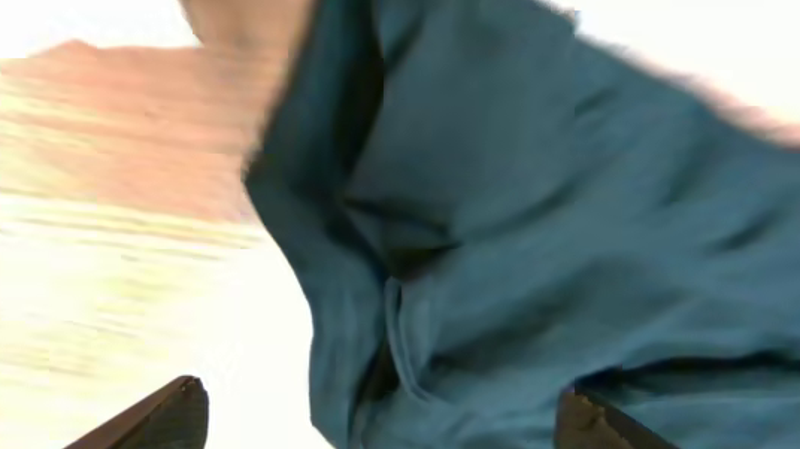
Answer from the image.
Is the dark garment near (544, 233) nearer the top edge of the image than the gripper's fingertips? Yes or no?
Yes.
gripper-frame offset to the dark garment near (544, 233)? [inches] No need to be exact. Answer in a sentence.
Measured from the fingertips in gripper coordinates, the dark garment near (544, 233) lies 3 inches to the right, 1 inch down and 5 inches forward.
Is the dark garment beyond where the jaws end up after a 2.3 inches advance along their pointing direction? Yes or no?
Yes.
